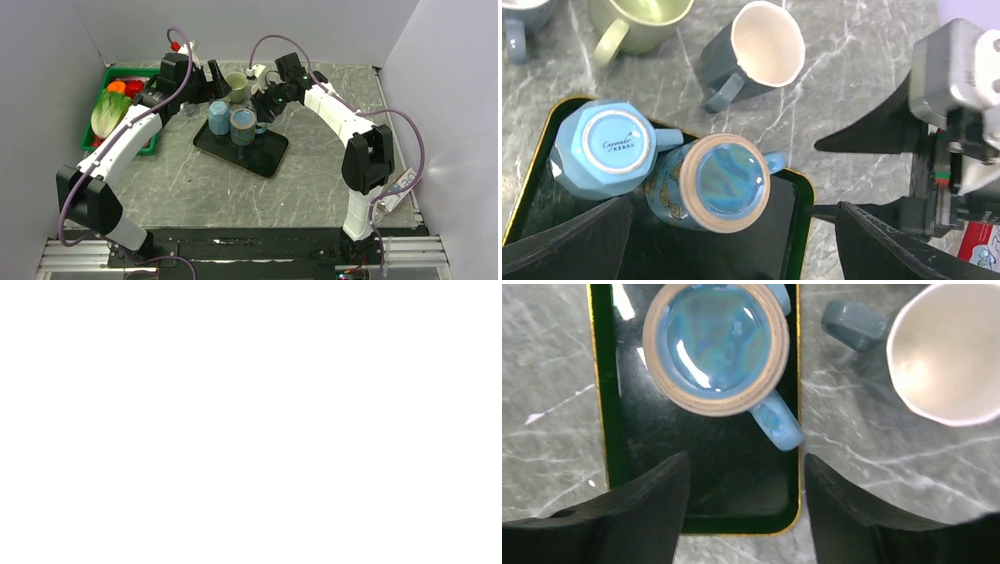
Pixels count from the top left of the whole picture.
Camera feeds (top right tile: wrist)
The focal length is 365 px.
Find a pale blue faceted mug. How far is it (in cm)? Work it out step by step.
Position in the image: (608, 148)
Edge pixels: (575, 111), (643, 180)
Apparent size = √((643 − 575)² + (180 − 111)²) = 97 px
Real size ≈ 6.9 cm
Distance from the camera = focal length × real size ÷ apparent size = 365 × 6.9 ÷ 97 = 26.0 cm
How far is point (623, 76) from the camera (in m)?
0.38
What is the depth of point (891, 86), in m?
0.59
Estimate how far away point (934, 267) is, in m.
0.08
